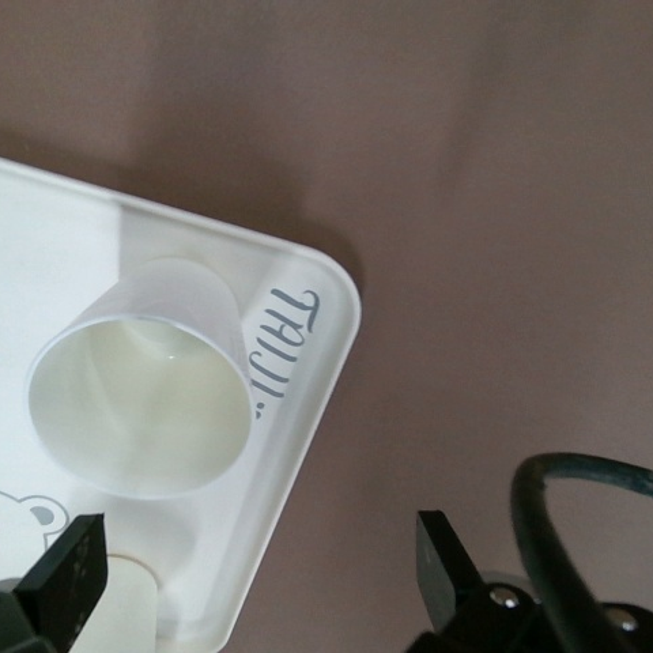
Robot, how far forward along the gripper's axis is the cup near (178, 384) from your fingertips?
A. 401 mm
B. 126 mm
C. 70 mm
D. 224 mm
C.
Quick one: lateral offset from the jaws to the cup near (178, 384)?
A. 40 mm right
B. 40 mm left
B.
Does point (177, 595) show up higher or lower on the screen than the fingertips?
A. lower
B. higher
A.
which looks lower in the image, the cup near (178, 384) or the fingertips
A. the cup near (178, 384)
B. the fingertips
B.
